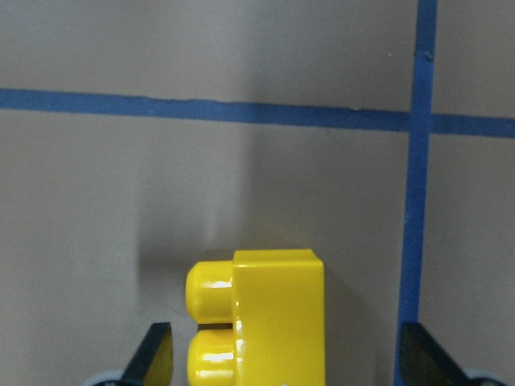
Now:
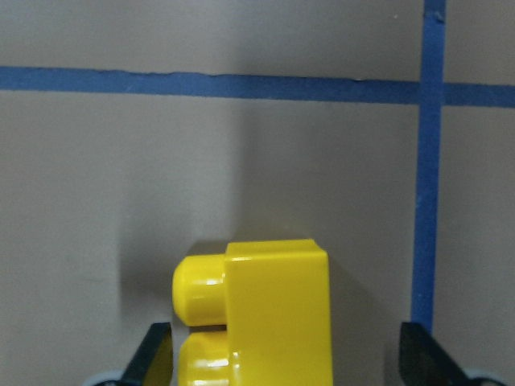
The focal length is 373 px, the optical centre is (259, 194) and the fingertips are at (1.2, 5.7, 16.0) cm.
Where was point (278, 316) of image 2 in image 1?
[278, 317]
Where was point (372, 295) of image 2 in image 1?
[363, 301]
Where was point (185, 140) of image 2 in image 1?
[199, 158]
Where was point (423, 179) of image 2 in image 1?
[412, 198]
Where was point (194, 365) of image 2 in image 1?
[202, 358]
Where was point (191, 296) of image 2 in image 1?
[202, 297]
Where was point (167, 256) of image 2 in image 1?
[181, 261]
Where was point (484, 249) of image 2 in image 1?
[465, 262]
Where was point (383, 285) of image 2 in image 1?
[373, 292]
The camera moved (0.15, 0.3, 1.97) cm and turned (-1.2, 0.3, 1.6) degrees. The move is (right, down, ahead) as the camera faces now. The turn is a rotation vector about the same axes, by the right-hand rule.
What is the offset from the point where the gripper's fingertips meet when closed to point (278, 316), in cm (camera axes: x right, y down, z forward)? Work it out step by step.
Match in image 1: (278, 317)
Lens distortion: small
Corrected for the turn = (278, 317) rotated by (1.2, -0.3, -1.6) degrees = (279, 308)
Parallax in y = 308 - 316 = -8 px, too small to triangulate
Depth ≈ 13.5 cm
Right of the camera = (x - centre x) × depth / focal length = (278 - 259) × 13.5 / 373 = 0.7 cm
Down from the camera = (y - centre y) × depth / focal length = (316 - 194) × 13.5 / 373 = 4.4 cm
From the fingertips = (right, down, depth) - fingertips = (0.7, 4.4, 13.5) - (1.2, 5.7, 16.0) = (-0.5, -1.3, -2.5) cm
Between the fingers? maybe
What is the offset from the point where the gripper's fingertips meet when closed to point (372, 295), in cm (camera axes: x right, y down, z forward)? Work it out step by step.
Match in image 1: (363, 301)
Lens distortion: small
Corrected for the turn = (363, 301) rotated by (1.2, -0.3, -1.6) degrees = (363, 290)
Parallax in x = 363 - 372 = -9 px, too small to triangulate
Depth ≈ 16.6 cm
Right of the camera = (x - centre x) × depth / focal length = (372 - 259) × 16.6 / 373 = 5.0 cm
Down from the camera = (y - centre y) × depth / focal length = (295 - 194) × 16.6 / 373 = 4.5 cm
From the fingertips = (right, down, depth) - fingertips = (5.0, 4.5, 16.6) - (1.2, 5.7, 16.0) = (3.8, -1.2, 0.6) cm
Between the fingers? maybe
